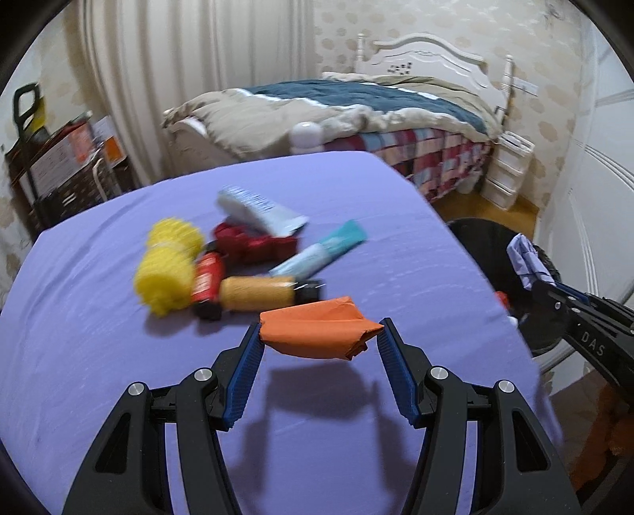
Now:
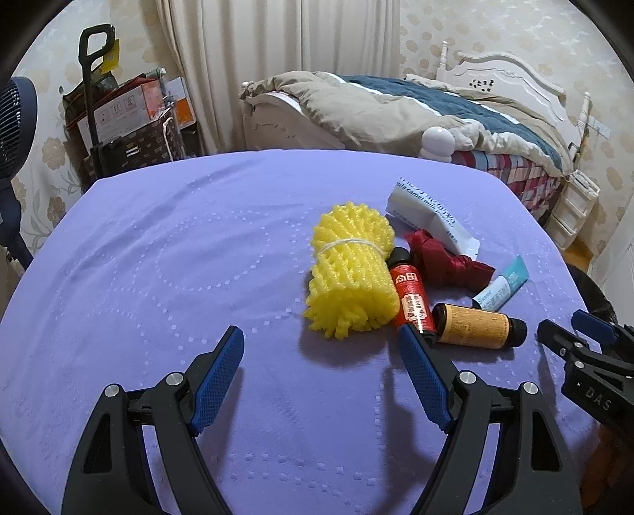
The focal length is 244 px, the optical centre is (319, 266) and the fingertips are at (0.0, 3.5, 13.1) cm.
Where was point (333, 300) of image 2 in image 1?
[142, 288]
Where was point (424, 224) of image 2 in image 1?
[244, 217]
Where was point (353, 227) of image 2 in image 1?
[158, 237]
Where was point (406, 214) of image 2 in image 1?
[234, 213]
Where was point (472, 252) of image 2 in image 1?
[290, 229]
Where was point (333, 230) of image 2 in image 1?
[150, 242]
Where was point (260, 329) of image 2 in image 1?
[126, 319]
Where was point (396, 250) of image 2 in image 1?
[211, 243]
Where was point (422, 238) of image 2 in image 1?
[217, 230]
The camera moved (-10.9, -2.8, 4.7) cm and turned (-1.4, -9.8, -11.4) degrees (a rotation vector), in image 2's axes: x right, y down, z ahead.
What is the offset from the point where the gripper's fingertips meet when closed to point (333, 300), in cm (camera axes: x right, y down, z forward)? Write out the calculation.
Match in image 1: (142, 288)
Lens distortion: too large to triangulate
Depth by eye ≈ 11.8 cm
Right of the camera = (x − centre x) × depth / focal length = (333 − 319) × 11.8 / 244 = 0.7 cm
Down from the camera = (y − centre y) × depth / focal length = (300 − 266) × 11.8 / 244 = 1.6 cm
Offset = (right, down, depth) − fingertips = (0.7, 1.6, 11.8) − (0.0, 3.5, 13.1) = (0.7, -1.9, -1.3) cm
If I closed now, would that point be between the fingertips? no
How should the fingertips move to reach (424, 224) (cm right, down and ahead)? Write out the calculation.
Match in image 1: (244, 217)
Lens distortion: too large to triangulate
Depth by eye ≈ 18.8 cm
Right of the camera ≈ 8.7 cm
Down from the camera ≈ -3.5 cm
Offset = (right, down, depth) − fingertips = (8.7, -3.5, 18.8) − (0.0, 3.5, 13.1) = (8.7, -7.0, 5.7) cm
If I closed now, would that point be between the fingertips? no
